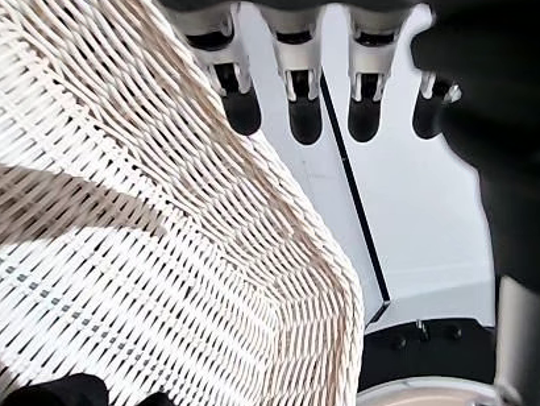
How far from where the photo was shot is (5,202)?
0.21 metres

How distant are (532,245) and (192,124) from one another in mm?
220

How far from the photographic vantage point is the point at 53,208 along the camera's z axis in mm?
226

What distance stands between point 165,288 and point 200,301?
29 millimetres

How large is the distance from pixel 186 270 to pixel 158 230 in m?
0.03

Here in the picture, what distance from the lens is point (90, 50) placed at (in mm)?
231

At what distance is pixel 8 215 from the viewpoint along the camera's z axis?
0.687 ft

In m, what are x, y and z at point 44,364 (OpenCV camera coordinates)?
(-0.105, 0.076, 0.200)

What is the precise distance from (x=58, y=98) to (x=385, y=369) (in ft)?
1.06

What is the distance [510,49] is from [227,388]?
0.27m

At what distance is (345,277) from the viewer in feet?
1.02

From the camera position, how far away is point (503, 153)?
5.5 centimetres

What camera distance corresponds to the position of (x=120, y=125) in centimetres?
25.5

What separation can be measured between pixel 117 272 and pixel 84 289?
2.0cm

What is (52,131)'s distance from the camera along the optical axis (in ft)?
0.77

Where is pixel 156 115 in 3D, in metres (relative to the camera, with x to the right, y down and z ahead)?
(-0.064, -0.049, 0.252)

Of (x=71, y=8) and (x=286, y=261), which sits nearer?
(x=71, y=8)

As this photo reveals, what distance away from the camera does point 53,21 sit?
0.22m

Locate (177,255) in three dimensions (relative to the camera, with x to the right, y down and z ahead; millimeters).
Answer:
(-60, 35, 275)

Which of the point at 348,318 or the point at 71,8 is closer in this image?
the point at 71,8
